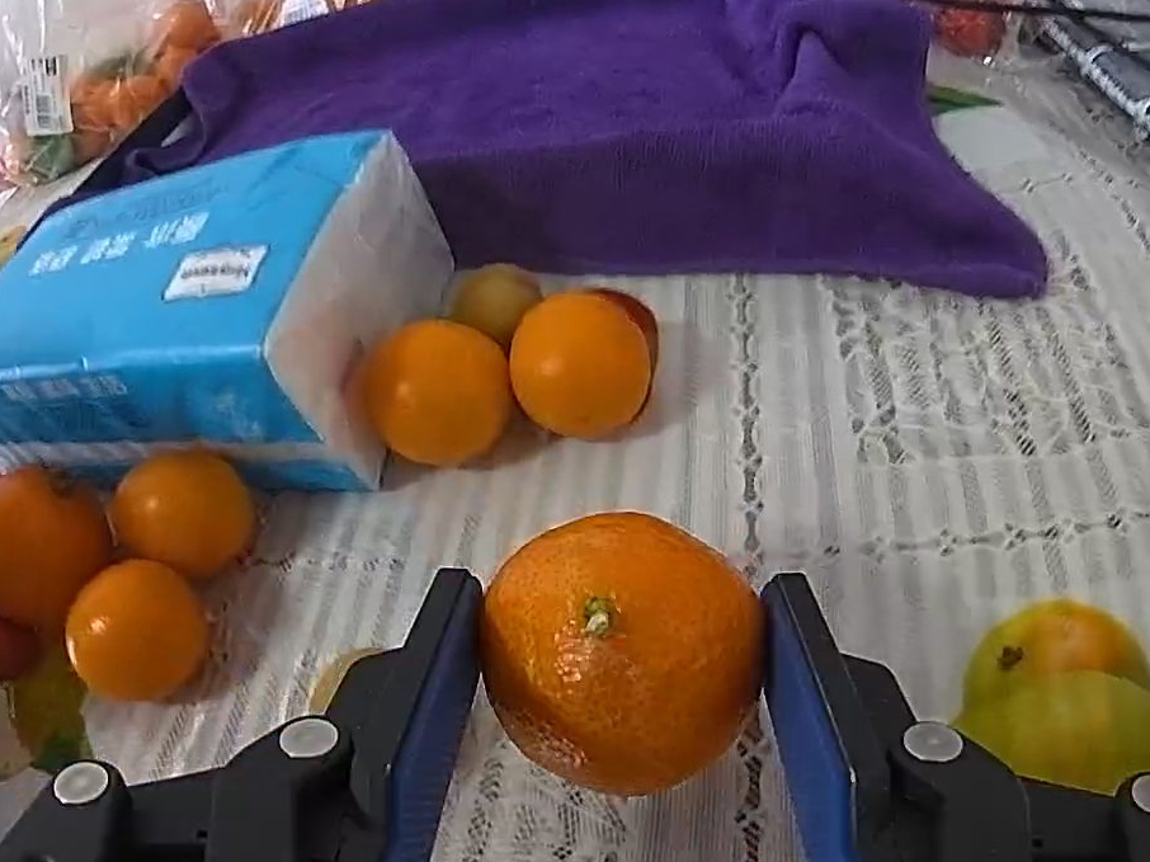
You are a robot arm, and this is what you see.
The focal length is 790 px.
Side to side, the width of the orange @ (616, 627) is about 3.9 cm.
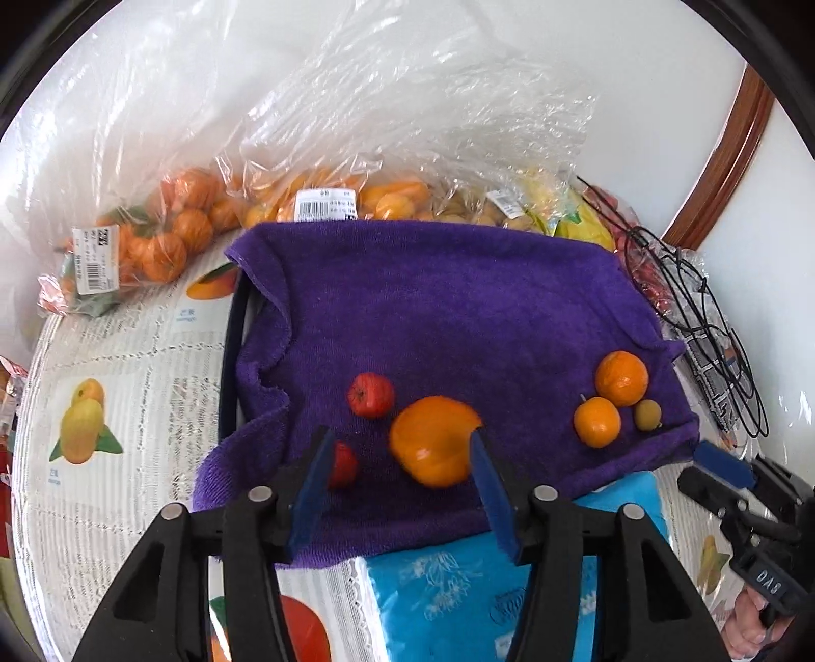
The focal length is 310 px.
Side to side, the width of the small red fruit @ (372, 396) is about 2.5 cm.
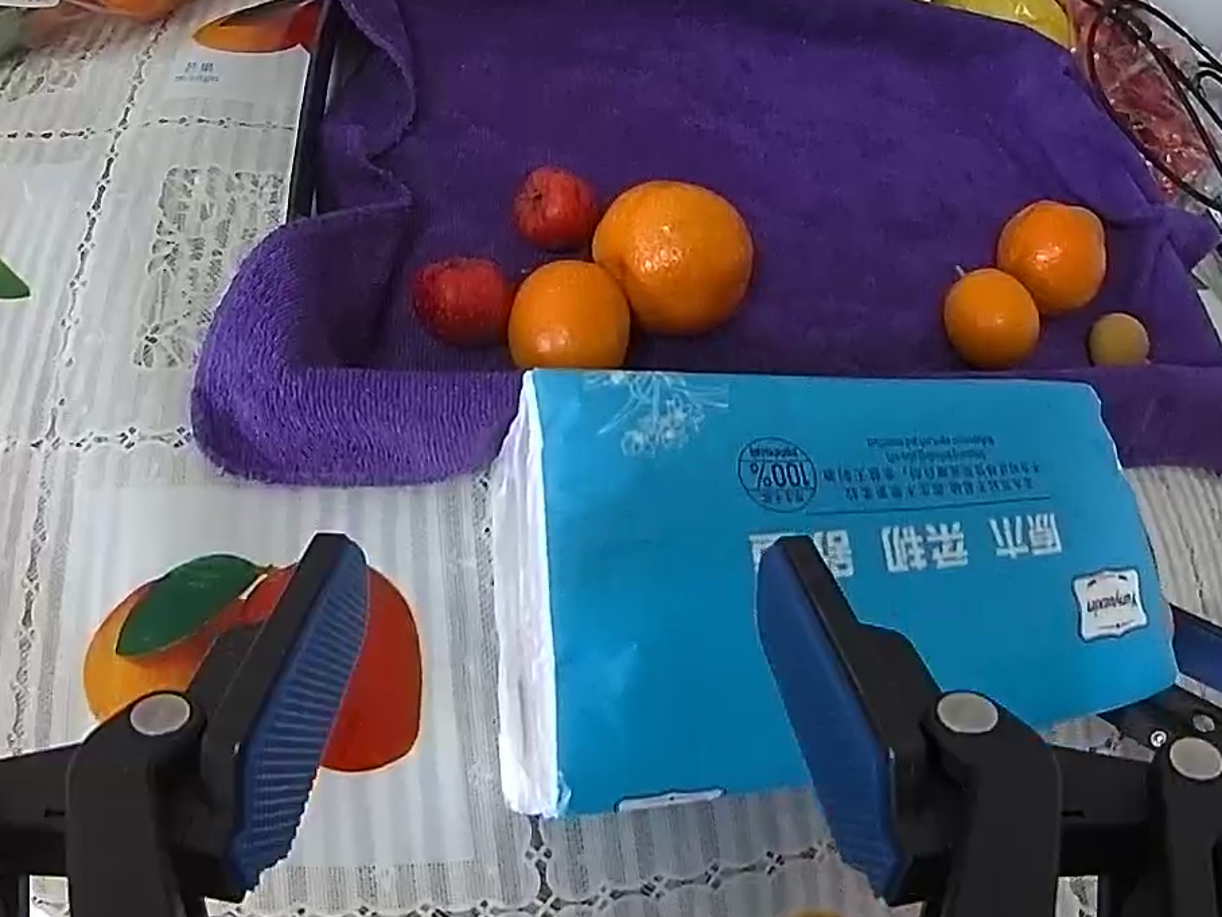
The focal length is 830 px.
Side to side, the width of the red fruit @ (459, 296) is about 2.6 cm.
